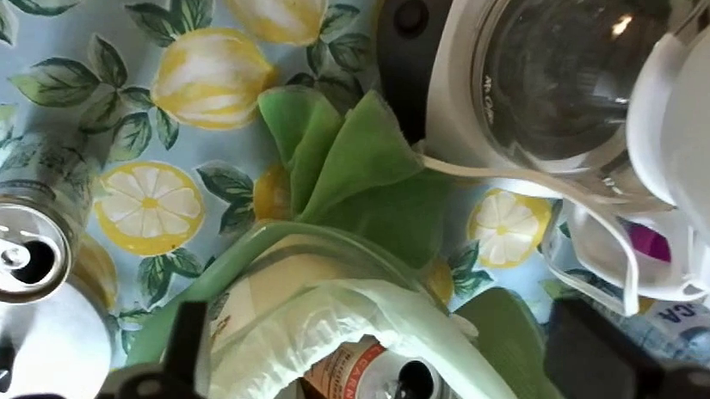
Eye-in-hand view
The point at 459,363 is 225 mm above the table.
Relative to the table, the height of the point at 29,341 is 23 mm.
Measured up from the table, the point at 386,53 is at 15 mm.
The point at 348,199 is 38 mm above the table.
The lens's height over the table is 440 mm.
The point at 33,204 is 145 mm above the table.
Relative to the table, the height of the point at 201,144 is 0 mm.
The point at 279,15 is 0 mm above the table.
